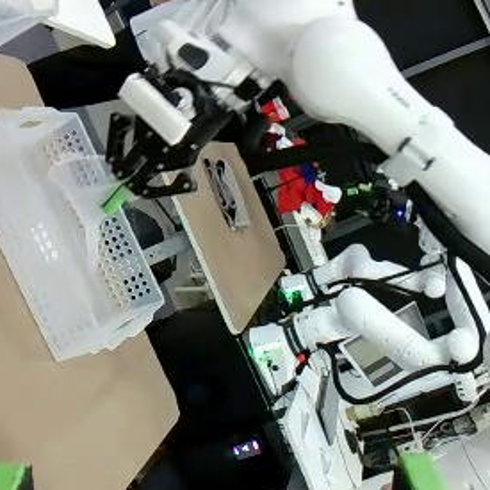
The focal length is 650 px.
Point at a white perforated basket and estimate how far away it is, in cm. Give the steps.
Location: (86, 310)
Edge pixels: (11, 110), (119, 345)
Apparent size = sqrt((119 - 11)^2 + (345 - 110)^2) = 259 px
Real size ≈ 29.2 cm
Distance from the camera = focal length * real size / apparent size = 650 * 29.2 / 259 = 73.3 cm
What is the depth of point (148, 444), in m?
0.828
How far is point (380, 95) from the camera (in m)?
0.537
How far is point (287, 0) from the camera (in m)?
0.587
